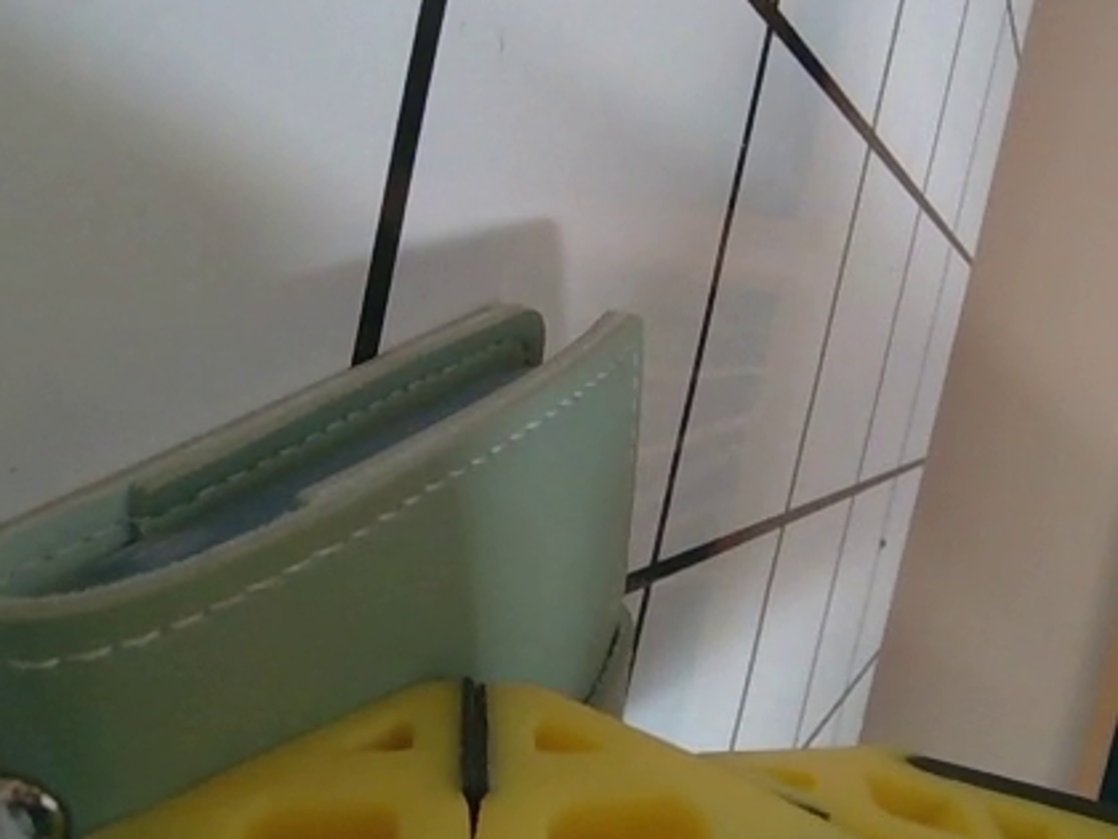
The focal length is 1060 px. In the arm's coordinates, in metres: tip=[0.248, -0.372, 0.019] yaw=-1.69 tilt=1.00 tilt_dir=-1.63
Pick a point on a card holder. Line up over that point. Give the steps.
Card holder: pixel (413, 520)
Where the gripper would land: (301, 657)
Offset right in the picture ≈ -0.003 m
Offset up in the picture ≈ 0.023 m
Picture right, in the arm's axes = (cos(yaw), sin(yaw)) = (cos(-1.69), sin(-1.69)) = (-0.119, -0.993)
Picture up, in the arm's axes = (-sin(yaw), cos(yaw)) = (0.993, -0.119)
Move = offset right * picture right + offset up * picture up = -0.003 * (-0.119, -0.993) + 0.023 * (0.993, -0.119) = (0.023, 0.000) m
Target = tip + move = (0.248, -0.372) + (0.023, 0.000) = (0.271, -0.372) m
Length of the move = sqrt(0.023^2 + 0.000^2) = 0.023 m
Already lined up (within 0.02 m)? 0.023 >= 0.02, so no
